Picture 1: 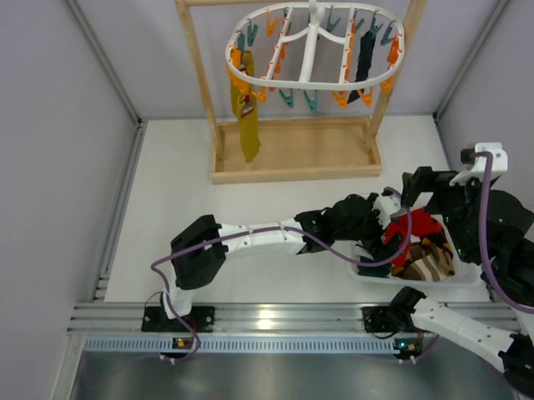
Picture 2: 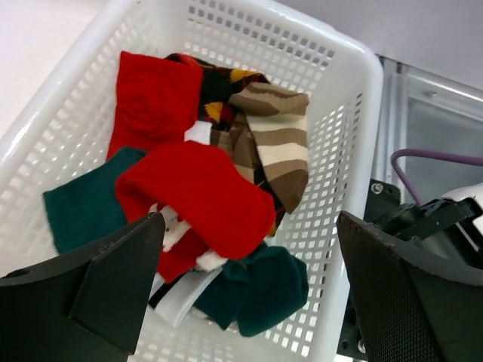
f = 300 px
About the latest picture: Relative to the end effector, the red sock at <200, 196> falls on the left.
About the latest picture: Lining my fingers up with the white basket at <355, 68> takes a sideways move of 0.111 m right.
